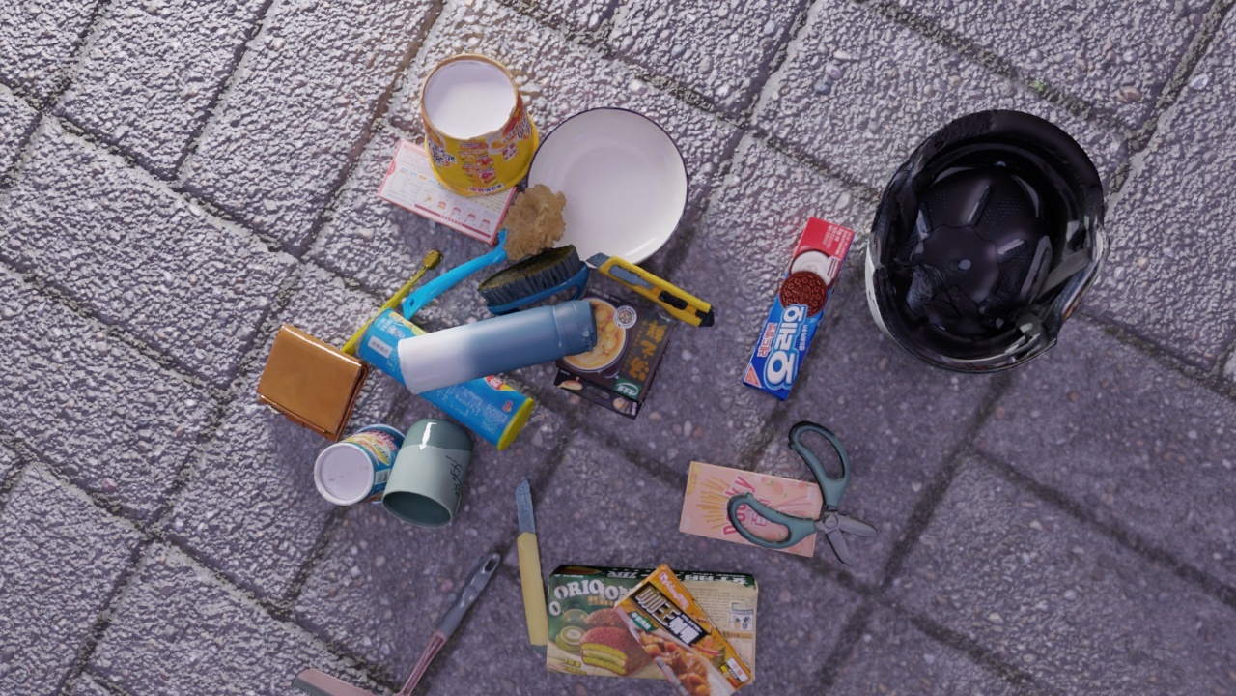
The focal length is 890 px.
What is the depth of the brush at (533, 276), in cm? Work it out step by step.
Edges: (478, 292), (588, 268)
True size across the line of sight ≈ 13.1 cm
Size in the image = √((588 - 478)² + (292 - 268)²) = 113 px
Distance = focal length × true size / size in the image = 890 × 13.1 / 113 = 103.2 cm
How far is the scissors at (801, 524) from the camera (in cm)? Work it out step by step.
Edges: (838, 439), (749, 542)
True size across the line of sight ≈ 15.5 cm
Size in the image = √((838 - 749)² + (542 - 439)²) = 136 px
Distance = focal length × true size / size in the image = 890 × 15.5 / 136 = 101.4 cm
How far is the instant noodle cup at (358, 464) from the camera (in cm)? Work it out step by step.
Edges: (314, 464), (392, 464)
True size across the line of sight ≈ 9.2 cm
Size in the image = 392 - 314 = 78 px
Distance = focal length × true size / size in the image = 890 × 9.2 / 78 = 105.0 cm
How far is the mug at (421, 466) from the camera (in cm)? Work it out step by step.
Edges: (449, 420), (411, 524)
True size across the line of sight ≈ 12.9 cm
Size in the image = √((449 - 411)² + (524 - 420)²) = 111 px
Distance = focal length × true size / size in the image = 890 × 12.9 / 111 = 103.4 cm
